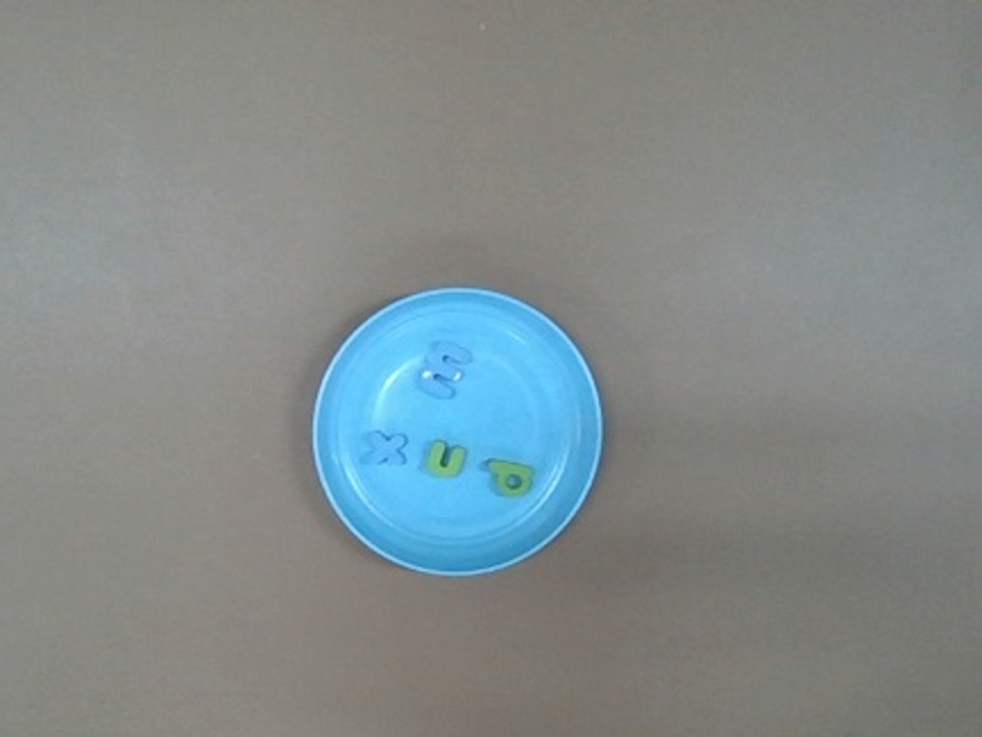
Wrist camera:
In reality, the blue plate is 7.9 in wide.
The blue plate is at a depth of 24.7 in.
